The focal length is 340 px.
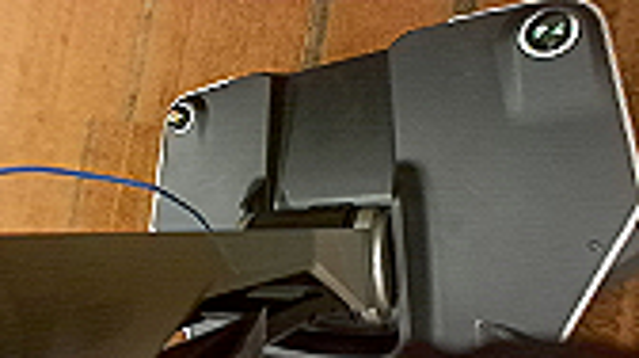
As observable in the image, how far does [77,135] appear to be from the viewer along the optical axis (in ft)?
3.887

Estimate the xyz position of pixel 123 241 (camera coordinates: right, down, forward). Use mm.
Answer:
(-76, 24, 134)

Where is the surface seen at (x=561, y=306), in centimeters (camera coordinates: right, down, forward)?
(22.8, 11.9, 32.0)

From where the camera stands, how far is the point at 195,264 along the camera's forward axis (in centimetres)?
15.3

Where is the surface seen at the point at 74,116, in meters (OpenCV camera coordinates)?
(-0.852, -0.222, 1.201)

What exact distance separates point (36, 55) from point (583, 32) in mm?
1675

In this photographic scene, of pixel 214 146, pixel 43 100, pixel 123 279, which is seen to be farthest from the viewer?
pixel 43 100

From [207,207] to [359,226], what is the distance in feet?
0.952

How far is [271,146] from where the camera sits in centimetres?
51.4

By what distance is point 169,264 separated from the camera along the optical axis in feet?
0.463

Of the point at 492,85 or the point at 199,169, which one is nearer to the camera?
the point at 492,85

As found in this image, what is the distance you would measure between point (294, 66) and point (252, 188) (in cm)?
42.8

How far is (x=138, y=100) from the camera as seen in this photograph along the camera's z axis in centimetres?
108.9

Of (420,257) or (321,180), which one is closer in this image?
(420,257)

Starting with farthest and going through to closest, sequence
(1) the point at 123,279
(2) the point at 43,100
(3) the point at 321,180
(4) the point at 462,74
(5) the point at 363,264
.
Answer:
(2) the point at 43,100
(3) the point at 321,180
(4) the point at 462,74
(5) the point at 363,264
(1) the point at 123,279

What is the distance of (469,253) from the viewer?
362mm

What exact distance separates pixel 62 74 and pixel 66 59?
5.7 cm

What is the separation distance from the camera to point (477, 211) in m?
0.369

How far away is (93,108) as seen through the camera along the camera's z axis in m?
1.165

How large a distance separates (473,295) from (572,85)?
0.241m

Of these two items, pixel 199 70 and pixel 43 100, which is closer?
pixel 199 70

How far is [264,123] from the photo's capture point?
1.704ft

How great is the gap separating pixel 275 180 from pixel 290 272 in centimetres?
29.0
